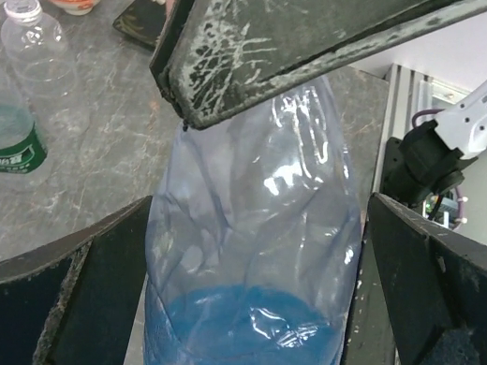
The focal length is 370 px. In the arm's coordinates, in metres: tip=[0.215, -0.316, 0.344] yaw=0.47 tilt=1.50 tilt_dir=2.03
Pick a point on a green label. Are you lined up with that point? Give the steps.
Green label: at (22, 157)
Going straight down, the gripper lands at: (262, 204)
Offset right in the picture ≈ -0.232 m
Offset up in the picture ≈ 0.162 m
Picture right, in the arm's axes = (cos(yaw), sin(yaw)) = (cos(0.47), sin(0.47)) = (0.892, 0.453)
Picture up, in the arm's axes = (-sin(yaw), cos(yaw)) = (-0.453, 0.892)
Move = offset right × picture right + offset up × picture up = -0.232 × (0.892, 0.453) + 0.162 × (-0.453, 0.892) = (-0.280, 0.039) m
Goal = tip + move = (0.215, -0.316) + (-0.280, 0.039) = (-0.065, -0.277) m
Length of the move = √((-0.280)² + 0.039²) = 0.283 m
Lined up (within 0.02 m)? 0.283 ≥ 0.02, so no
